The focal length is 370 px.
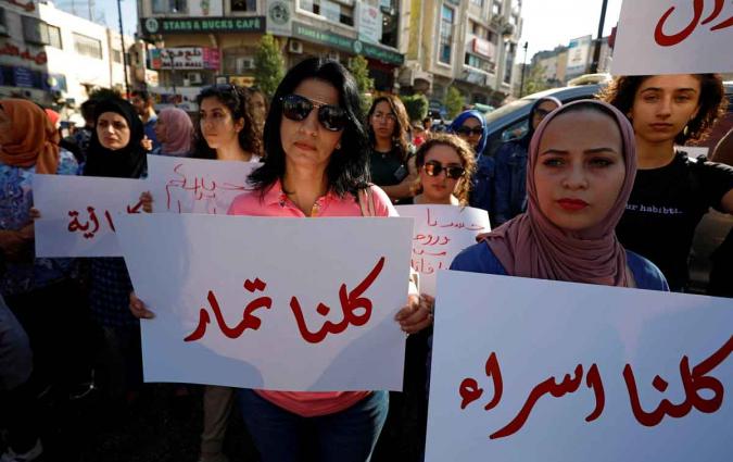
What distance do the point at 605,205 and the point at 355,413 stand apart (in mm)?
1009

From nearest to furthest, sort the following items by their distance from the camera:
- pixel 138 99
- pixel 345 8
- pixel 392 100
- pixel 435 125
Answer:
1. pixel 392 100
2. pixel 138 99
3. pixel 435 125
4. pixel 345 8

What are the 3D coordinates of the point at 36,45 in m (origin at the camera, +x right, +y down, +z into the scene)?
(-22.85, -12.85, 25.95)

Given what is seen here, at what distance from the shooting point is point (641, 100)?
4.80ft

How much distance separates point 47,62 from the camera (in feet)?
87.0

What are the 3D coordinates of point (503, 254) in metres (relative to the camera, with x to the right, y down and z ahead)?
(0.36, 0.06, 1.00)

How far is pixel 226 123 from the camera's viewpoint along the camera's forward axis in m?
2.26

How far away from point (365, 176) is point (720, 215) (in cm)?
275

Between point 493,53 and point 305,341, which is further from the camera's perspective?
point 493,53

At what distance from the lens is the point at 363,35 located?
97.9 ft

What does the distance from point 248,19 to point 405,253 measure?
29.2 metres

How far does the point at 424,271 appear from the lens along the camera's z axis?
1.86 metres

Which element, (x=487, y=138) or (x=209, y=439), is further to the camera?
(x=487, y=138)

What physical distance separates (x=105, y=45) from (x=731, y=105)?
42.0m

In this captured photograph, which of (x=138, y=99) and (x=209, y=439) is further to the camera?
(x=138, y=99)

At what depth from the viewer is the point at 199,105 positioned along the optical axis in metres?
2.25

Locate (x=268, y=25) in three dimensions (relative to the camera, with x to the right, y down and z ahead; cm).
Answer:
(-658, -1381, 2523)

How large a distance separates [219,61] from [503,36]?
35590 mm

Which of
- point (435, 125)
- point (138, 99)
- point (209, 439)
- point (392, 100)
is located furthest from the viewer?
point (435, 125)

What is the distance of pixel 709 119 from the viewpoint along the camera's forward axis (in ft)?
5.04

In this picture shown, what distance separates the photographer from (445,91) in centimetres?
3853

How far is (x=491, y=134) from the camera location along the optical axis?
3.55 m

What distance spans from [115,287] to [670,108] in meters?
2.84
